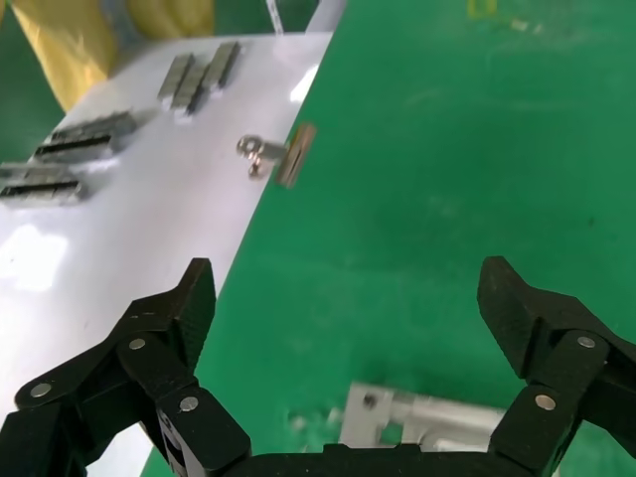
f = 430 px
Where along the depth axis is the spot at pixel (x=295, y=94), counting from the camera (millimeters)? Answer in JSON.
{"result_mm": 601}
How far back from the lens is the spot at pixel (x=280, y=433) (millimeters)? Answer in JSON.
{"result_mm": 246}
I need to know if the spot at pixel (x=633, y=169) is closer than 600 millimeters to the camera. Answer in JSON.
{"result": true}
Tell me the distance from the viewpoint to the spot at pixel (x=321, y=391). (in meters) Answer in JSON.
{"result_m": 0.256}
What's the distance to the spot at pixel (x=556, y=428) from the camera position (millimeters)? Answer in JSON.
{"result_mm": 79}
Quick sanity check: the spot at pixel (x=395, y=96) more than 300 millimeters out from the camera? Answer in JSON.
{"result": true}
